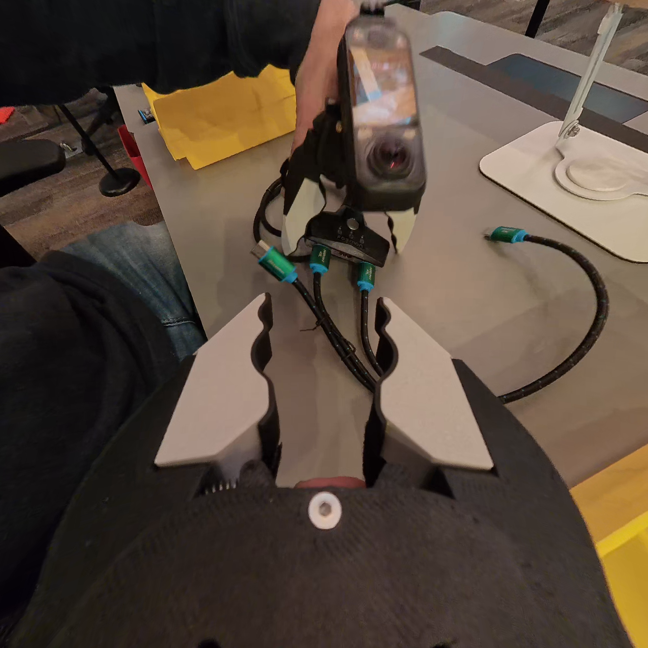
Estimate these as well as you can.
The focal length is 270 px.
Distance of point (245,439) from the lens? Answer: Point (245,439) sits about 2.6 in away.
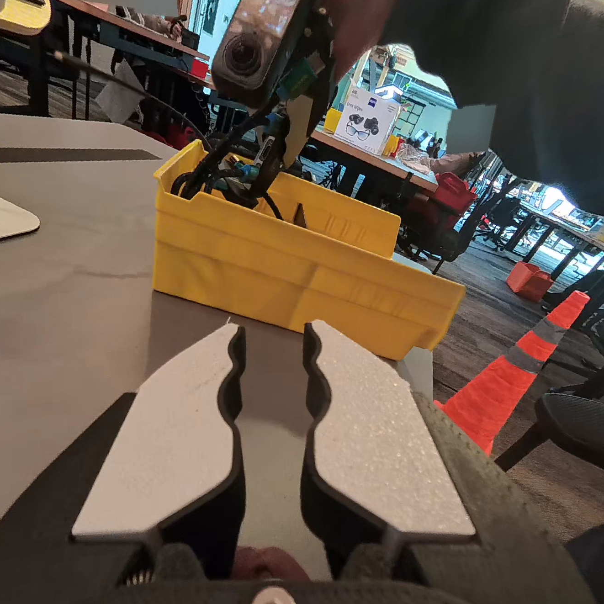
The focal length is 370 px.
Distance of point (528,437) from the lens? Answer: Point (528,437) sits about 27.5 in away.
